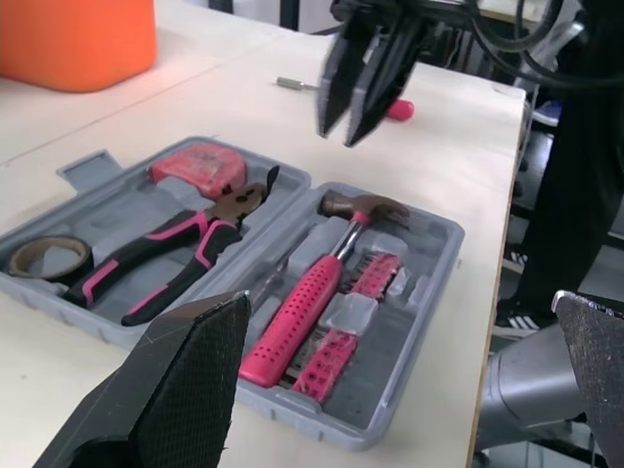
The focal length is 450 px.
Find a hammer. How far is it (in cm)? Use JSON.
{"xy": [312, 307], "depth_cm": 25.4}
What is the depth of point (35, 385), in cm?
21.2
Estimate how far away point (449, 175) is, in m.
0.440
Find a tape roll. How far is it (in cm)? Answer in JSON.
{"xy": [45, 255], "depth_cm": 26.4}
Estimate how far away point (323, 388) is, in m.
0.219
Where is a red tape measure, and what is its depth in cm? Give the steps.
Location: (198, 169)
Endpoints: (164, 157), (244, 180)
Size in the image = √((244 − 164)² + (180 − 157)²) = 83 px
Actual size ≈ 6.4 cm
Distance from the camera = focal length × actual size ÷ size in the image = 450 × 6.4 ÷ 83 = 34.7 cm
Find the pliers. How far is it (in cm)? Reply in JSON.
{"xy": [171, 243], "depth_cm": 28.3}
